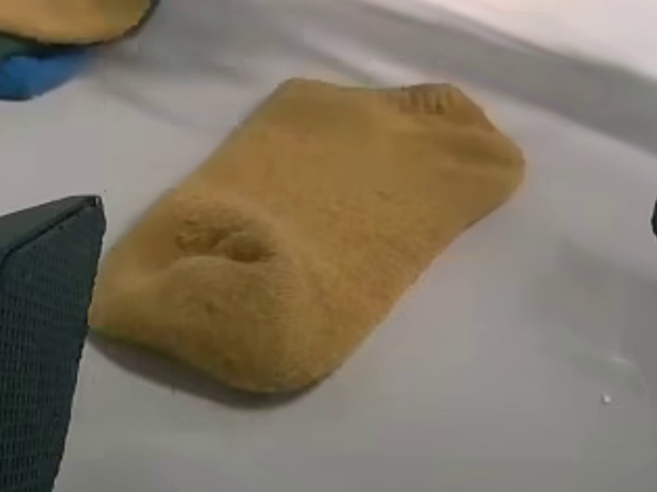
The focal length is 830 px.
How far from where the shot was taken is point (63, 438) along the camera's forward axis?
8.8 centimetres

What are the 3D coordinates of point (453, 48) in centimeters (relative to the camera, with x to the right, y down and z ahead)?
(5.8, -9.0, 37.0)

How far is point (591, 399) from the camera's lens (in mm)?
212

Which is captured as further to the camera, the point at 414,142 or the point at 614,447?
the point at 414,142

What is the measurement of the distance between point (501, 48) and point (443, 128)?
0.106 m

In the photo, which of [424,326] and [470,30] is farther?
[470,30]

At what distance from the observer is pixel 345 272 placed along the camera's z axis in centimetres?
22.4

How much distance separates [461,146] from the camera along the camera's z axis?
29.0cm

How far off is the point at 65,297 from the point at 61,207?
0.011 m

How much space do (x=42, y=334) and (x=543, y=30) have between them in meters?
0.376

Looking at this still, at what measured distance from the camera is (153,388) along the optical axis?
0.608ft

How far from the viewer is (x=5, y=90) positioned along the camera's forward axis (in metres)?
0.271

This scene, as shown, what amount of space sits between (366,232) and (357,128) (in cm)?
5.6

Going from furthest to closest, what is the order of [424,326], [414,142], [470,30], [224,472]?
[470,30] → [414,142] → [424,326] → [224,472]

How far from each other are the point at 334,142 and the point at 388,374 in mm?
98

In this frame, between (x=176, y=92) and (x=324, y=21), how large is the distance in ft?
0.332

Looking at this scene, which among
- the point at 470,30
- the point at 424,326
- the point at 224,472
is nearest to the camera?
the point at 224,472

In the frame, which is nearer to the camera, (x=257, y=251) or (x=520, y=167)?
(x=257, y=251)

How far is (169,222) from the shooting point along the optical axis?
0.723 ft

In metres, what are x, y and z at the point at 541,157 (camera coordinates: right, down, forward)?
(0.079, -0.033, 0.305)

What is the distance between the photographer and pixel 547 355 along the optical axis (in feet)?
0.727

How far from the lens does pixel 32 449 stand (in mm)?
78

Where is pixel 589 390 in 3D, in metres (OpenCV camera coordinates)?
(0.067, 0.037, 0.214)
